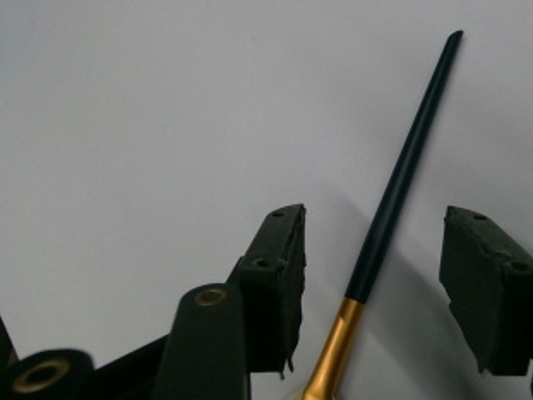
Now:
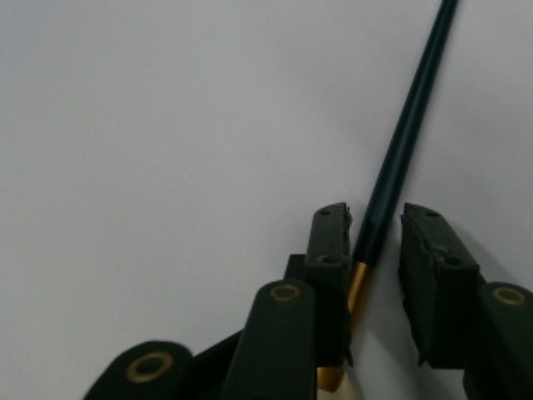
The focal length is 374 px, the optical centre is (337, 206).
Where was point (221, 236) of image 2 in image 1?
hidden
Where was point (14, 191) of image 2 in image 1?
[69, 244]
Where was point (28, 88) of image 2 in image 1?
[82, 156]
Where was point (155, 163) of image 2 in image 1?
[183, 218]
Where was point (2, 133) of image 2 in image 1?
[61, 195]
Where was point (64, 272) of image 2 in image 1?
[107, 314]
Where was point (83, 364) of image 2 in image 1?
hidden
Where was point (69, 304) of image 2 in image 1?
[111, 343]
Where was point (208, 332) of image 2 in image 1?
hidden
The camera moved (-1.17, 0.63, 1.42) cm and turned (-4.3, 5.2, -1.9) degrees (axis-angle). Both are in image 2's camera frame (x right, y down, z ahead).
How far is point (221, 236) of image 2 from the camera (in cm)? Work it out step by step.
Match in image 1: hidden, so can't triangulate
Depth ≈ 11.9 cm
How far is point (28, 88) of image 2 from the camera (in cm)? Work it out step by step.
Match in image 1: (82, 156)
Lens distortion: small
Corrected for the turn = (82, 156) rotated by (4.3, -5.2, 1.9) degrees = (27, 113)
Disparity in y = 113 - 88 = 25 px
Pixels from centre = 113 - 206 = -93 px
Depth = (focal length × move down - pixels from centre × move ahead) / disparity = (374 × 0.63 - (-93) × 1.42) / 25 = (235.62 - (-132.06)) / 25 = 367.68 / 25 = 14.7 cm
